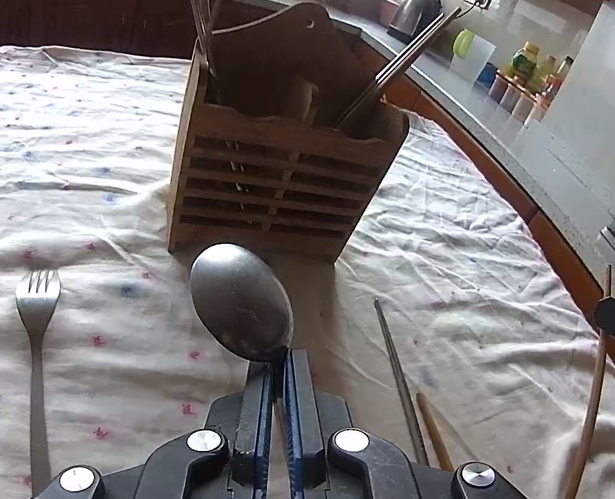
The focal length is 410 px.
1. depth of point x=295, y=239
32.0 centimeters
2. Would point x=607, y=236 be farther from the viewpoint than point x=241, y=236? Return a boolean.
true
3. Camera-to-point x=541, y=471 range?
25.4 centimeters
